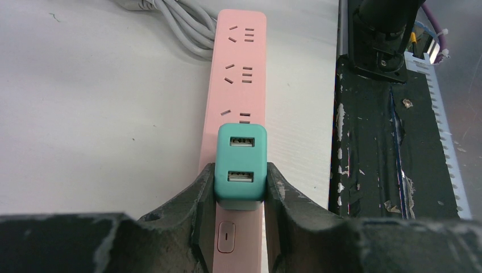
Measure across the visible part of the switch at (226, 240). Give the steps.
Actual size ≈ 1.7 cm
Edge pixels: (226, 221), (226, 252)
Size in the image = 252 - 221 = 31 px
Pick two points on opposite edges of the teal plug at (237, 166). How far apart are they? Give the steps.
Actual size ≈ 2.5 cm
Edge pixels: (215, 165), (266, 168)
Size in the image = √((266 - 215)² + (168 - 165)²) = 51 px
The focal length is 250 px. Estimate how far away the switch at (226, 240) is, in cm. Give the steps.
Depth = focal length · actual size / size in the image = 250 · 1.7 / 31 = 13.7 cm
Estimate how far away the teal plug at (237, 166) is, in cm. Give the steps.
Depth = focal length · actual size / size in the image = 250 · 2.5 / 51 = 12.3 cm
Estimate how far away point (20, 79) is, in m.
0.21
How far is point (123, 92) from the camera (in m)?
0.23
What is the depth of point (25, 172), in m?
0.18
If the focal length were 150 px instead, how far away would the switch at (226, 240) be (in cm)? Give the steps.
Depth = focal length · actual size / size in the image = 150 · 1.7 / 31 = 8.2 cm
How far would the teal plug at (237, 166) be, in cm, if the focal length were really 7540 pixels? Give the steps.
Depth = focal length · actual size / size in the image = 7540 · 2.5 / 51 = 369.6 cm
